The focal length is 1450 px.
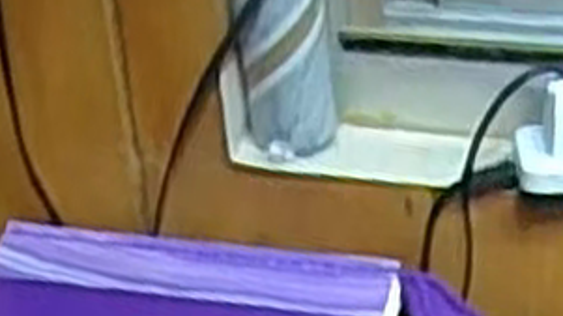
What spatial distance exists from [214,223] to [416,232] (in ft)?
0.345

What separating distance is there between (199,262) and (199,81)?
0.093 m

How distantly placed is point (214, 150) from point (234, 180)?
2.0 cm

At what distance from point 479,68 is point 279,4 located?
0.116 meters

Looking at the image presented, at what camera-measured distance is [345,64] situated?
28.57 inches

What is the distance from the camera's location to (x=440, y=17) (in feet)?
2.328

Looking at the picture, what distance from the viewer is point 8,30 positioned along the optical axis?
0.690 metres

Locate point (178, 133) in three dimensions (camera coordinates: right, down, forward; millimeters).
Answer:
(-49, -11, 691)

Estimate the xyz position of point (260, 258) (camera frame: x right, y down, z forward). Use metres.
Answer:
(-0.010, 0.049, 0.706)

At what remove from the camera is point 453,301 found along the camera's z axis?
0.672m

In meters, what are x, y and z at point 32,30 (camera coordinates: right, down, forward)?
(-0.118, -0.060, 0.694)

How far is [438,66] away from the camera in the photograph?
2.355 ft

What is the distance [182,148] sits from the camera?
27.54 inches

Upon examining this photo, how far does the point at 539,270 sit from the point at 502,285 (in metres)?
0.019

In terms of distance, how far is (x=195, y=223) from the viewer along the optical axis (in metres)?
0.723

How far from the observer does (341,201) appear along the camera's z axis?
692 mm

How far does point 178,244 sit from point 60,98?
9.2 centimetres

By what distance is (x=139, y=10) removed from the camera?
671 millimetres
